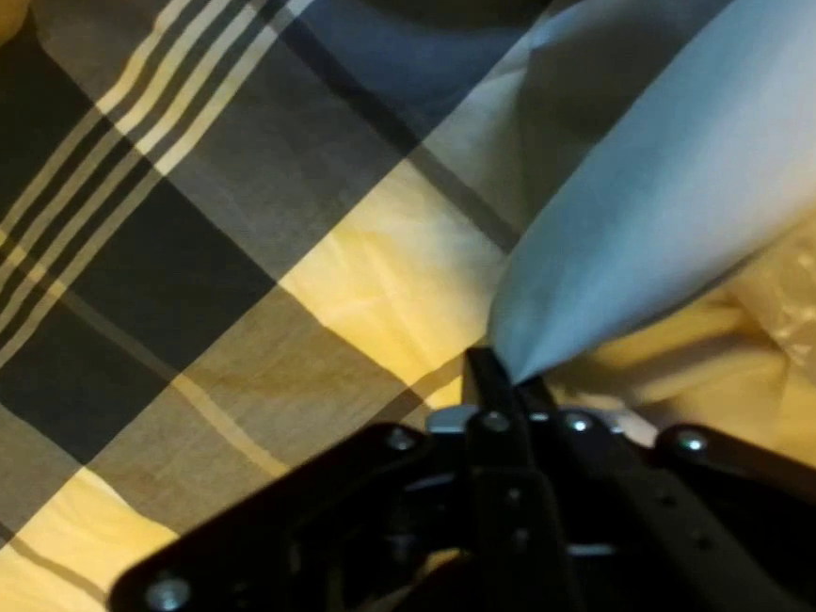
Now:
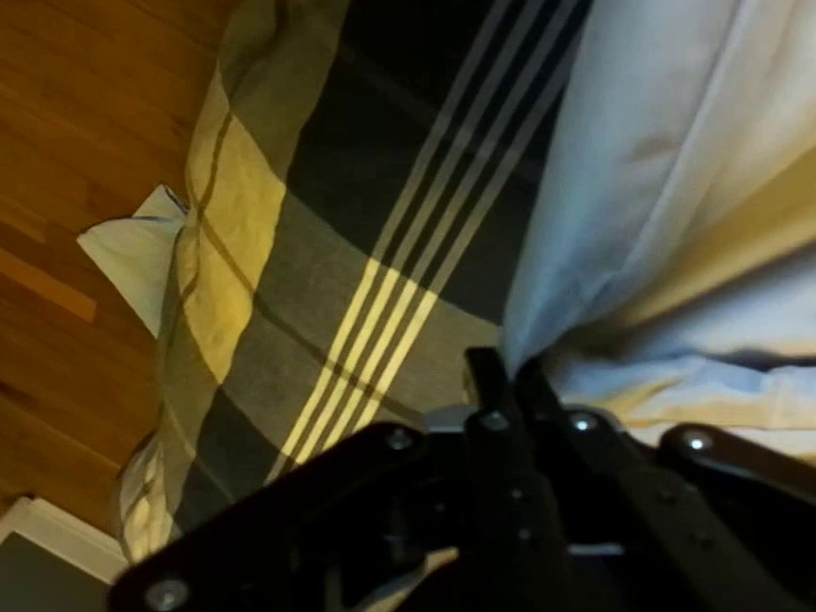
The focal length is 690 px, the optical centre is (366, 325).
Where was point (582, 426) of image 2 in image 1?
on the gripper
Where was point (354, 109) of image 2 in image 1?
out of view
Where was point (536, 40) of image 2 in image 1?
[87, 198]
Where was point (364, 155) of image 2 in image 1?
out of view
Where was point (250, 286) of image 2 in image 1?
out of view
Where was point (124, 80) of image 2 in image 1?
out of view
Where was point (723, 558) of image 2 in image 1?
on the gripper
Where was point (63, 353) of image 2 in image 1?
out of view
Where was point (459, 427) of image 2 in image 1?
on the gripper
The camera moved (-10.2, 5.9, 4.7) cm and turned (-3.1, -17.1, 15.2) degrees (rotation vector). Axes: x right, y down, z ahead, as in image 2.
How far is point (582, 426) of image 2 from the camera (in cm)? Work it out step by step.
Same point in image 1: it moves with the camera, so can't triangulate
Estimated depth ≈ 12.8 cm
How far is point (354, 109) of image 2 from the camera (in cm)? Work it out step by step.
Same point in image 1: out of view, so can't triangulate
Estimated depth ≈ 30.8 cm
